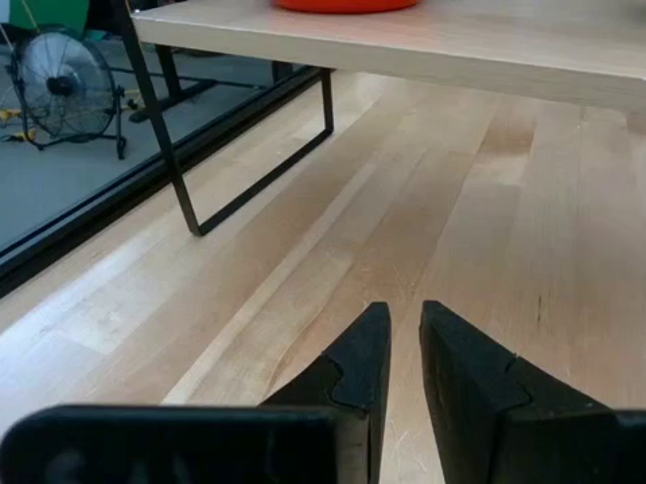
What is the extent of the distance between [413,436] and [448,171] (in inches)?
10.15

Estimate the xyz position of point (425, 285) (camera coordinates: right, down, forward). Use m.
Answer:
(0.066, 0.028, 0.274)

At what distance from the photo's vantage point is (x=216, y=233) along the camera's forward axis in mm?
336

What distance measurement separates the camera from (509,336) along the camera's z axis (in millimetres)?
236

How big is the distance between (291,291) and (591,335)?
17.9cm

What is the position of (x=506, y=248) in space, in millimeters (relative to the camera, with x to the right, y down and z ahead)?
(130, 4, 298)

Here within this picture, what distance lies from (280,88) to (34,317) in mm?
387

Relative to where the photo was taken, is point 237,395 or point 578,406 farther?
point 237,395

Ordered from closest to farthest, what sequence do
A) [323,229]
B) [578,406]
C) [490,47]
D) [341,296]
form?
1. [578,406]
2. [490,47]
3. [341,296]
4. [323,229]

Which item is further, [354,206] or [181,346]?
[354,206]

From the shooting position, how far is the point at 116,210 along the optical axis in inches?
14.35

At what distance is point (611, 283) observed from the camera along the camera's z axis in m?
0.262

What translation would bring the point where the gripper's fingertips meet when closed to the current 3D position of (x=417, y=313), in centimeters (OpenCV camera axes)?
(3.6, 2.3, 14.8)

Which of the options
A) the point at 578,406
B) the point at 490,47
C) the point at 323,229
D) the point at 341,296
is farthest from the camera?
the point at 323,229

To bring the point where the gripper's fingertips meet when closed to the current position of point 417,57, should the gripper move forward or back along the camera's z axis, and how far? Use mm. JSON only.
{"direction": "forward", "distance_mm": 67}

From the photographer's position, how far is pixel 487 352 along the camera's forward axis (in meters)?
0.074

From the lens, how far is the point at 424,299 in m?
0.264

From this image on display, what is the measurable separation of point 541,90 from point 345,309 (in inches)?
6.28

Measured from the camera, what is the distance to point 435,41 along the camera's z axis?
18.3 cm

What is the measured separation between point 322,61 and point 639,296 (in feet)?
0.770

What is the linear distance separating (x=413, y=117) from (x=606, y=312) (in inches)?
12.37

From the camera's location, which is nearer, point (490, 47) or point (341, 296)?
point (490, 47)

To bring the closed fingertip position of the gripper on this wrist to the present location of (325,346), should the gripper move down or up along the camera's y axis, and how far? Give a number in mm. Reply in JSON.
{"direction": "down", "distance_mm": 37}

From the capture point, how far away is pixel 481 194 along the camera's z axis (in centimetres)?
35.4

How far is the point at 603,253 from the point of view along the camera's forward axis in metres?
0.285

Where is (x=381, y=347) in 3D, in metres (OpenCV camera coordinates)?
(0.011, 0.019, 0.078)

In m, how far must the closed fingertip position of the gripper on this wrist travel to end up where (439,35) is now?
0.142
